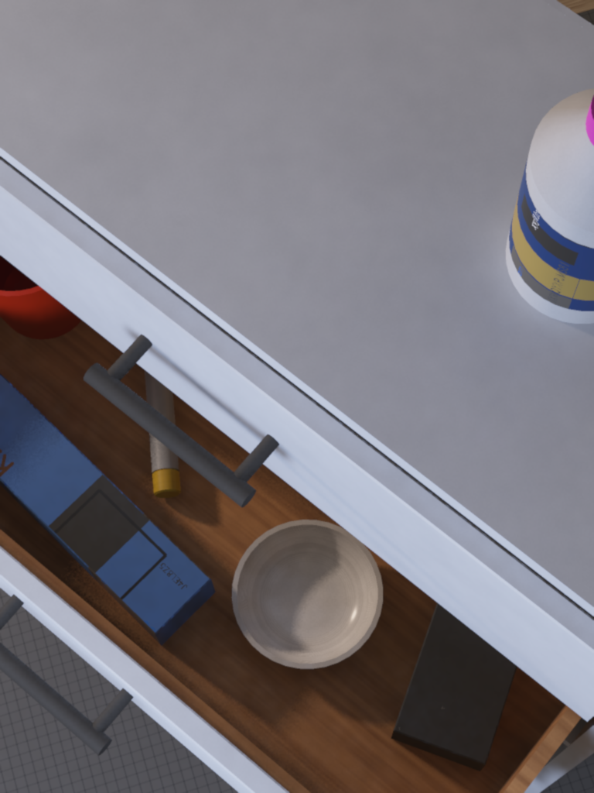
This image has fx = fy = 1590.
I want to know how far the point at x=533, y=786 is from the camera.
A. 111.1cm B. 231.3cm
A
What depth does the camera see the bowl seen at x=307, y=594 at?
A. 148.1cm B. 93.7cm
B
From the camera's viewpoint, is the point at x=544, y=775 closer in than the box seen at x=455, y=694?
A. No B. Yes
A
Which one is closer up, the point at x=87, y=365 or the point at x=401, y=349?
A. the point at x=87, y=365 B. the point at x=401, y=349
B
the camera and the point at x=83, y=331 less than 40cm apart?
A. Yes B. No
B
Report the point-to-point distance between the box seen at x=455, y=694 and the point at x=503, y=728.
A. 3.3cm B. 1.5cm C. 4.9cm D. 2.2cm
C
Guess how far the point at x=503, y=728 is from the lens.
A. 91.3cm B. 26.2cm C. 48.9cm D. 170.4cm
A
